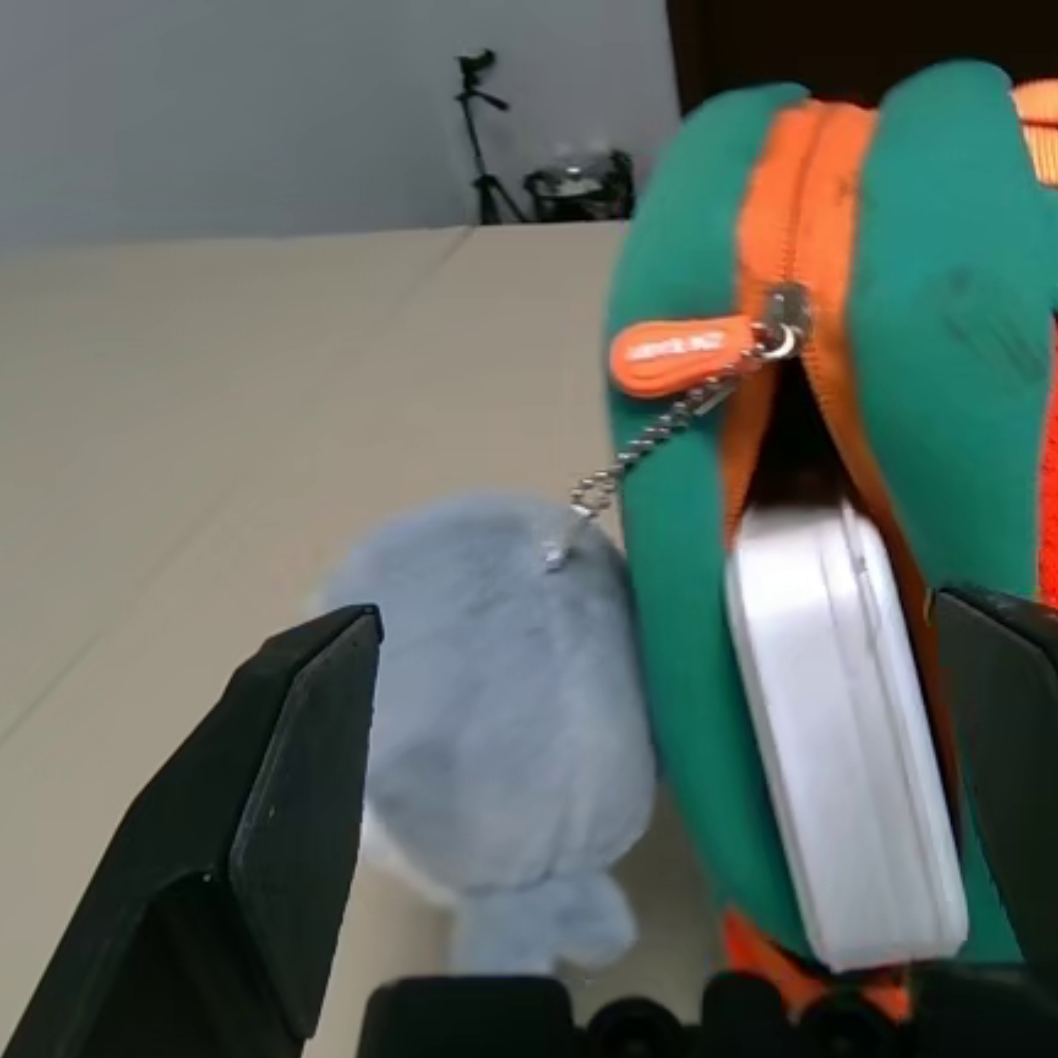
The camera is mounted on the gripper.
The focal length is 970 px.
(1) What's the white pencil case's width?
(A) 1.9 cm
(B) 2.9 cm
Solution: (B) 2.9 cm
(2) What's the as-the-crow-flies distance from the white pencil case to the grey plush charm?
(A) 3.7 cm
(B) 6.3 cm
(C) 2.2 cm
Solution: (B) 6.3 cm
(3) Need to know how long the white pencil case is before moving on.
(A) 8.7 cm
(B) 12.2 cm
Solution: (A) 8.7 cm
